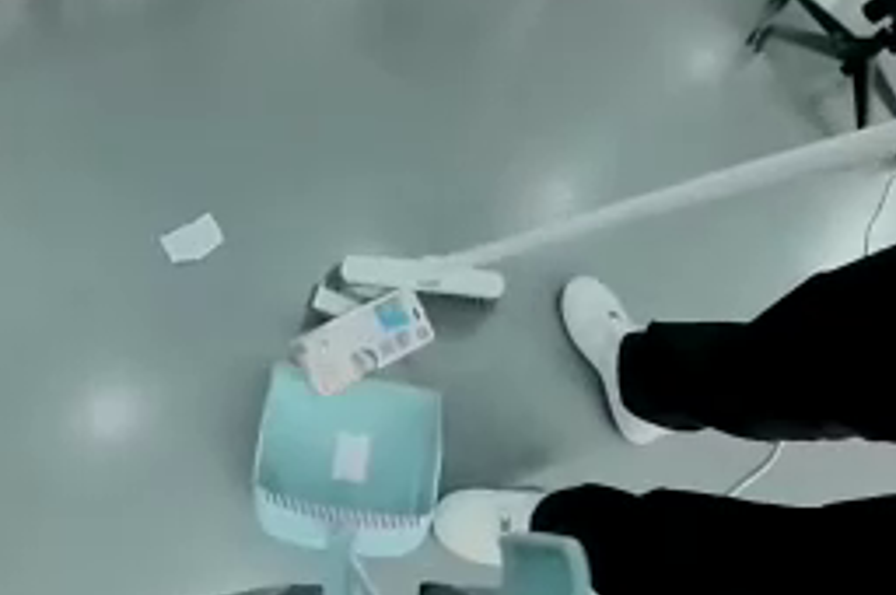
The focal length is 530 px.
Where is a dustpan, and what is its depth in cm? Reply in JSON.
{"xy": [355, 460], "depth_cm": 73.7}
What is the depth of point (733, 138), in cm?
107.9
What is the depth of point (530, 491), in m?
0.731
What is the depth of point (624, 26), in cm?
112.8
